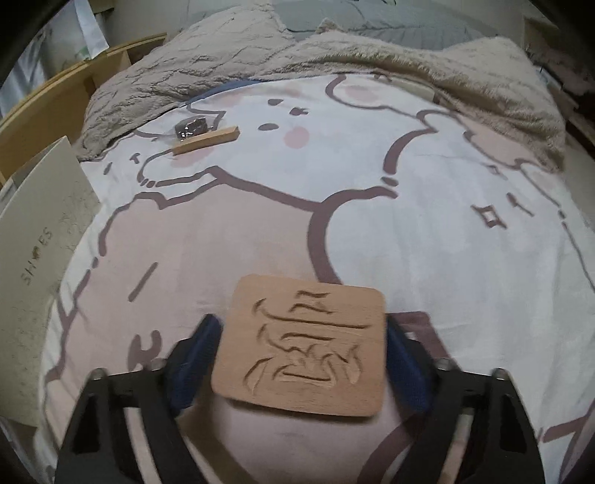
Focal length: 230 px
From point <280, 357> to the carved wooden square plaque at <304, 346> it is 1.1 centimetres.
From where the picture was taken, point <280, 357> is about 8.8 centimetres away.
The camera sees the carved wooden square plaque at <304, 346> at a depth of 9.1 centimetres.
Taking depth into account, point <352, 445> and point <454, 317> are 8.4 centimetres apart.
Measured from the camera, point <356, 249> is 13.6 centimetres away.
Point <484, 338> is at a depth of 9.1 centimetres.
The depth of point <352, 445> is 7.6 centimetres.
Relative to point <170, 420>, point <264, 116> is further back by 22.0 centimetres.
